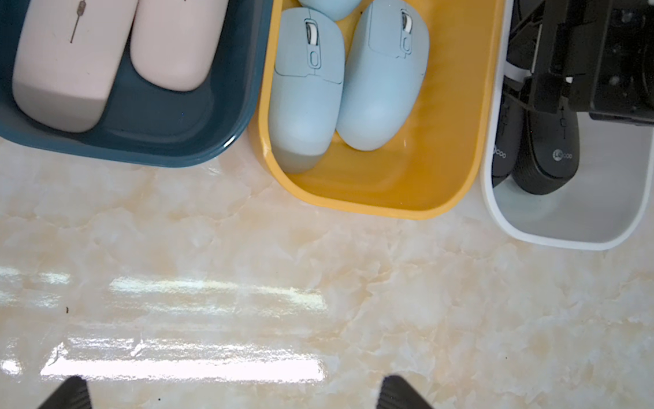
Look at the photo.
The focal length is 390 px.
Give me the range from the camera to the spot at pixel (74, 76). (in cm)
Approximately 20.4 centimetres.
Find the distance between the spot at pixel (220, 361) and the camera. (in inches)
Approximately 11.5 inches.
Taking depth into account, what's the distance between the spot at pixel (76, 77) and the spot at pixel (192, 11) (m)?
Approximately 0.084 metres.
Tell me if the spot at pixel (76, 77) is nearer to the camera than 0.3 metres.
Yes.
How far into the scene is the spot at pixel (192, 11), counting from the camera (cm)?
Approximately 23.4 centimetres.
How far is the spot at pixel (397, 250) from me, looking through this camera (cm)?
Approximately 35.5 centimetres.
